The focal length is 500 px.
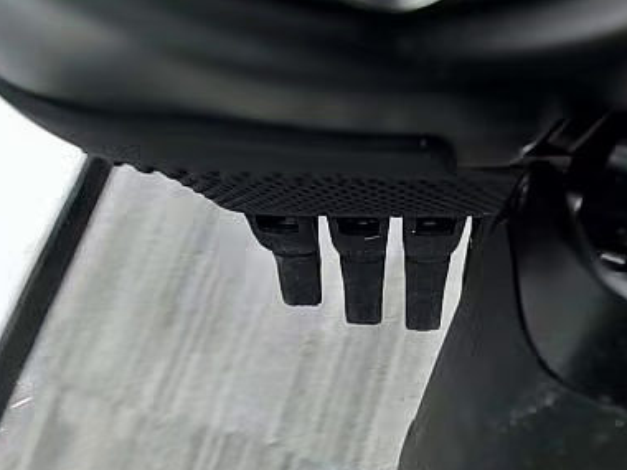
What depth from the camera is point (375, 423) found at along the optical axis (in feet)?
1.749

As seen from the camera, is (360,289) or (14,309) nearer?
(360,289)

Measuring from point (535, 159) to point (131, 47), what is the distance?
1.77 inches

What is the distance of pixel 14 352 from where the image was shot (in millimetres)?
619

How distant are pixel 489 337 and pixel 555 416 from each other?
1.3 centimetres

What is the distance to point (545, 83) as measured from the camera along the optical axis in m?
0.050

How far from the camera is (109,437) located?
578 millimetres

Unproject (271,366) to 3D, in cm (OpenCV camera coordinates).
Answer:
(-4.7, 15.0, 57.2)

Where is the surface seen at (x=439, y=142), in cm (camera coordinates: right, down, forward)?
(1.5, -1.1, 5.9)

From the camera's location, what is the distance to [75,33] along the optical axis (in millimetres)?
55

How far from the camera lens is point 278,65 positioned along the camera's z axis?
54mm

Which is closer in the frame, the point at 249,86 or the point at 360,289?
the point at 249,86

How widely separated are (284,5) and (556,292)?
0.041 meters

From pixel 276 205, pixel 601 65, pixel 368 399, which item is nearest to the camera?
pixel 601 65

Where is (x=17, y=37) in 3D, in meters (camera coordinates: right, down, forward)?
(-0.028, -0.019, 0.058)

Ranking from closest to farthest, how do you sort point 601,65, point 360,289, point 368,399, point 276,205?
point 601,65 → point 276,205 → point 360,289 → point 368,399

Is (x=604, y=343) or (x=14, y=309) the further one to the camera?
(x=14, y=309)

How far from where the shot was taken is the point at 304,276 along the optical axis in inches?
6.15

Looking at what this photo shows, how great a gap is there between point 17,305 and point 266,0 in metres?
0.667

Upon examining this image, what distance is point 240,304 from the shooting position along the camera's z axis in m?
0.601

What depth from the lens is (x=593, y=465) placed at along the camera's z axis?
0.055 metres

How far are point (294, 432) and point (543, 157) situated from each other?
21.22 inches
